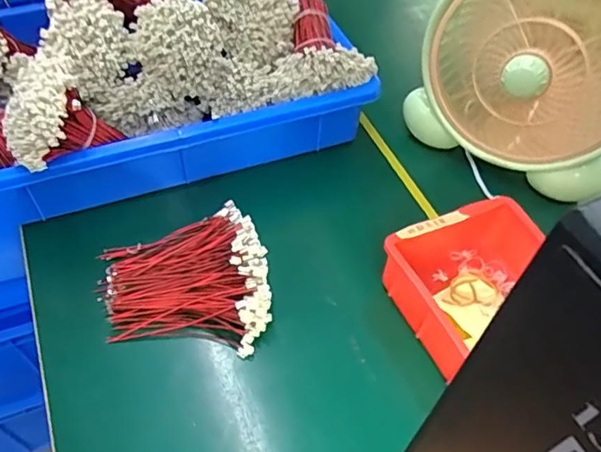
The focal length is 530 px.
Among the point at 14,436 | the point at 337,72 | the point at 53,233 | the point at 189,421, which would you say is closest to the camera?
the point at 189,421

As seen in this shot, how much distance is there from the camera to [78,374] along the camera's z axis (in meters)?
0.427

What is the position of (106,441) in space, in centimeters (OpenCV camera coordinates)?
(-15.3, 16.9, 39.3)

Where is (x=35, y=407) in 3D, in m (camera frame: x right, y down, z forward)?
(-0.482, 0.330, 0.908)

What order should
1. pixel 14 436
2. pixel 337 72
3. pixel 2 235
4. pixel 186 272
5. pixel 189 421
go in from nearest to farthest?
1. pixel 189 421
2. pixel 186 272
3. pixel 337 72
4. pixel 2 235
5. pixel 14 436

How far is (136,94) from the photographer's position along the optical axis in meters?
0.543

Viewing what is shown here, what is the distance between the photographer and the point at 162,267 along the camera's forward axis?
18.47 inches

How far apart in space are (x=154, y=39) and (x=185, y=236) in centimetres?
20.0

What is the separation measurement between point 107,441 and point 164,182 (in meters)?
0.269

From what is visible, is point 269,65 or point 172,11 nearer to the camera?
point 172,11

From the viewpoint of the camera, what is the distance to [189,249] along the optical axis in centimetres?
48.2

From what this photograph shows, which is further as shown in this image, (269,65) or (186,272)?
(269,65)

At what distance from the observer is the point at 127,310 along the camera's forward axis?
17.75 inches

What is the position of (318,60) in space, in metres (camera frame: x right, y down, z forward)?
(0.017, -0.164, 0.552)

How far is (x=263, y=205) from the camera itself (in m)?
0.580

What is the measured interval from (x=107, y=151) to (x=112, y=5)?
0.569 feet

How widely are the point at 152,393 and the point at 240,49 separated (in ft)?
1.194

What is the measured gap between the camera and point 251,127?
544mm

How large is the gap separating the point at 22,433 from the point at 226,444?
0.904 meters

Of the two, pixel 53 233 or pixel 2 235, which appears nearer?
pixel 53 233

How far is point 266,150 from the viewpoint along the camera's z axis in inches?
23.22

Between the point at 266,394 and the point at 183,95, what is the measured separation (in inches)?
12.42

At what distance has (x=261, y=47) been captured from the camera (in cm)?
58.6
